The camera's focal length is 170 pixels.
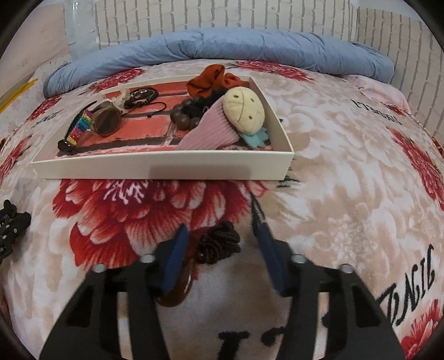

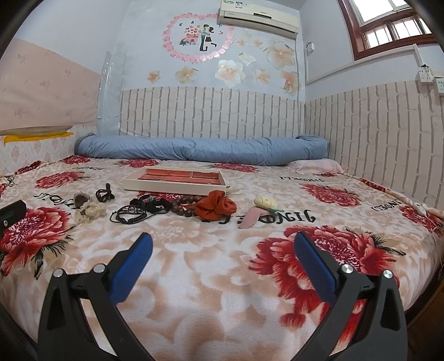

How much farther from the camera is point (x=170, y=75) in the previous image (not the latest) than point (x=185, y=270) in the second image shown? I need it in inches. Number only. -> 8.0
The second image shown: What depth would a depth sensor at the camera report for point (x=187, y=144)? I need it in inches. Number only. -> 43.9
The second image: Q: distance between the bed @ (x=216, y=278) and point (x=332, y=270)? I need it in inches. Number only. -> 6.3
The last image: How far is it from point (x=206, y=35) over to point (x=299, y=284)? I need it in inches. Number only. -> 75.4
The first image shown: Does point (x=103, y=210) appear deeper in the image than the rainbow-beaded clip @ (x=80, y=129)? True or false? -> false
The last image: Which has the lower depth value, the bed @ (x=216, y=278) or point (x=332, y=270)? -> point (x=332, y=270)
